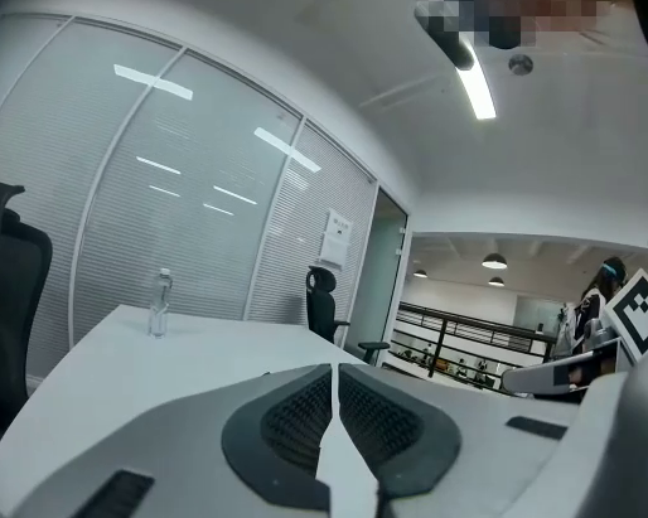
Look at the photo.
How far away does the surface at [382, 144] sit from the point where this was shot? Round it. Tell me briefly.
Its depth is about 2.2 m.
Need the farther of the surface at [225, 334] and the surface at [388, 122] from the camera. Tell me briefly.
The more distant is the surface at [388, 122].
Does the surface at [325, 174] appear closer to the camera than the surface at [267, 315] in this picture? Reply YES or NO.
NO
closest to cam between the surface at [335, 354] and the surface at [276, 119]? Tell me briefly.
I'd say the surface at [335, 354].
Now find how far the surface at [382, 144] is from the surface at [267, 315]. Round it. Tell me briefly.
About 2.4 m apart.
